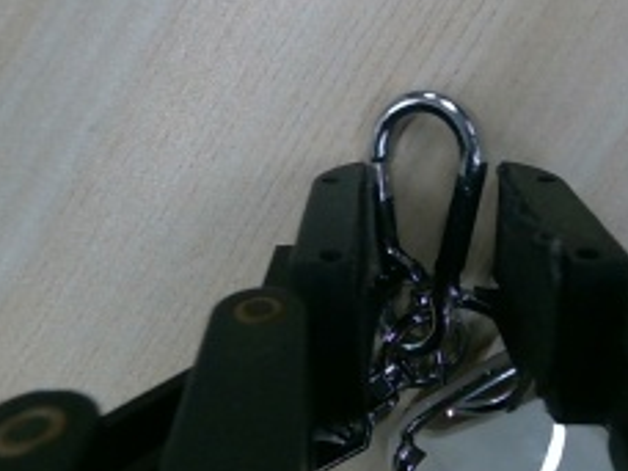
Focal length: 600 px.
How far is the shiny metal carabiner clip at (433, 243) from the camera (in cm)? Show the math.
Actual size ~ 4.1 cm
Opposite edges: (422, 91), (441, 338)
Size in the image = sqrt((441 - 422)**2 + (338 - 91)**2) = 248 px
Distance = focal length * actual size / size in the image = 600 * 4.1 / 248 = 9.9 cm
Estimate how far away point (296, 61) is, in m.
0.105
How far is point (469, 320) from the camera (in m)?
0.094
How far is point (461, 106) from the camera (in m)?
0.106
